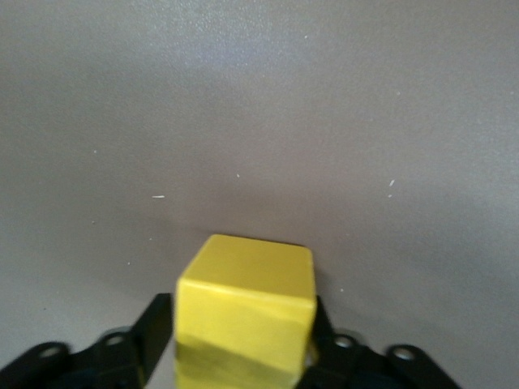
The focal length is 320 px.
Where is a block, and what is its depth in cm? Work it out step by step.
Position in the image: (246, 303)
Edge pixels: (175, 312), (315, 312)
Span in the image = 315 - 175 = 140 px
Actual span ≈ 4.9 cm
Depth = focal length * actual span / span in the image = 320 * 4.9 / 140 = 11.2 cm
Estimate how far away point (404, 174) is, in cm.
13.8
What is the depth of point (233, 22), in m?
0.135
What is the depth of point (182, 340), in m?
0.113
